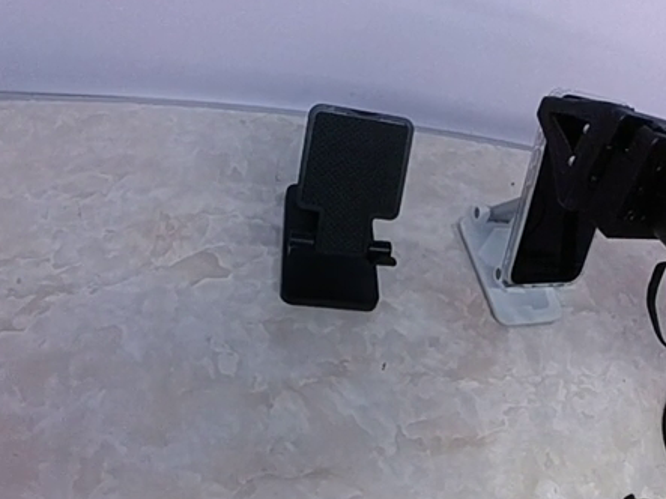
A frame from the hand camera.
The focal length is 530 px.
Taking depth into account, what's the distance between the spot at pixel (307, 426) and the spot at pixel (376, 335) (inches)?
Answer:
3 in
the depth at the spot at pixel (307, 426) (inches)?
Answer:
12 in
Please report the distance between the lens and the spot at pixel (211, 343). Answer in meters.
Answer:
0.34 m
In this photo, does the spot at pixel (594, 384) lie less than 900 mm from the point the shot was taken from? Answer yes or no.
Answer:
yes
